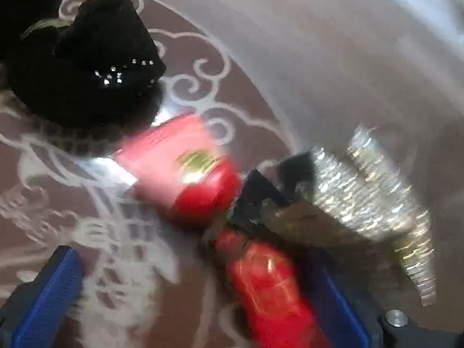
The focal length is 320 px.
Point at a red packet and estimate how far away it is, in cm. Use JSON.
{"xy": [181, 171], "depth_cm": 12.9}
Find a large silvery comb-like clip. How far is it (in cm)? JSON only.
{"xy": [354, 207], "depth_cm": 10.0}
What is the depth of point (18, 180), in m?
0.151
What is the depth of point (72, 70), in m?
0.144
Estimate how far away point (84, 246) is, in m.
0.143
